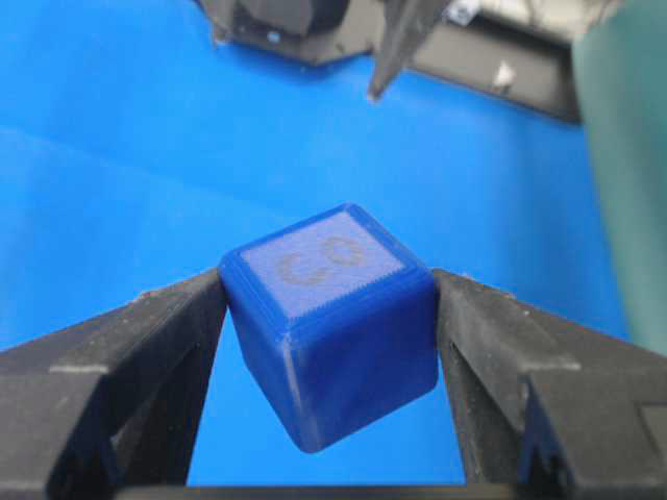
Operator: Out of the point at (544,325) and the point at (520,120), which one is the farther away?
Robot: Of the point at (544,325) and the point at (520,120), the camera is farther from the point at (520,120).
Operator: Depth comparison between the point at (182,164) and the point at (497,85): which is farther?
Robot: Of the point at (182,164) and the point at (497,85), the one with the larger depth is the point at (497,85).
Operator: From where this photo was taken, how far away is the point at (172,23), in centimetres?
Robot: The point at (172,23) lies at roughly 64.4 cm from the camera.
Operator: Guess how far the point at (647,375) is from the lens. Measure in centimetres.
Robot: The camera is separated from the point at (647,375) by 9.0 cm.
Operator: what's the real distance the point at (647,375) to the point at (66,341)
Measure in centimetres.
Robot: As the crow flies, the point at (647,375) to the point at (66,341) is 8.3 cm.
Operator: Let me know the depth of the point at (66,341). Measure in centimetres.
Robot: Measured from the camera, the point at (66,341) is 10.2 cm away.
Operator: Length of the straight line joining the point at (520,120) and the point at (182,164), in centimetres?
Robot: A straight line from the point at (520,120) to the point at (182,164) would be 38.4 cm long.
